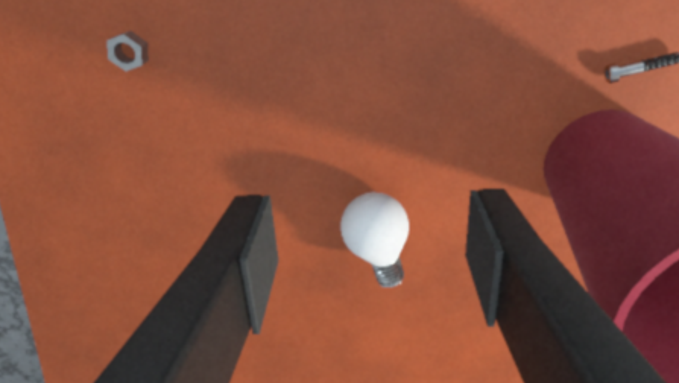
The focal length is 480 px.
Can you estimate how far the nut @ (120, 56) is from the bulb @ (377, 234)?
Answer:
5.0 in
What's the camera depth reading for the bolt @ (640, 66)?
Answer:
7.1 in
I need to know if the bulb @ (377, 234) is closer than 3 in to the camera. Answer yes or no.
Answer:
No
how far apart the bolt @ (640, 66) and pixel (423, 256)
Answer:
5.1 in
